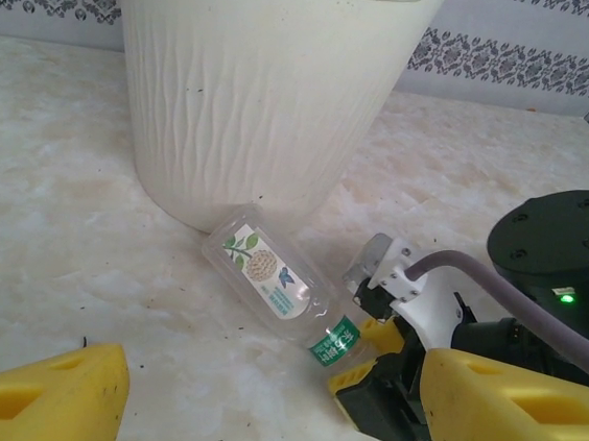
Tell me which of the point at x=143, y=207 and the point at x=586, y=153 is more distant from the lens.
point at x=586, y=153

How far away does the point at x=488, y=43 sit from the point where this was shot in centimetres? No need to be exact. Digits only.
69

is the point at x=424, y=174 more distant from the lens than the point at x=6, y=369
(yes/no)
Yes.

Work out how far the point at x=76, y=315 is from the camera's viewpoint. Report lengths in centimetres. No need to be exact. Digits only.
31

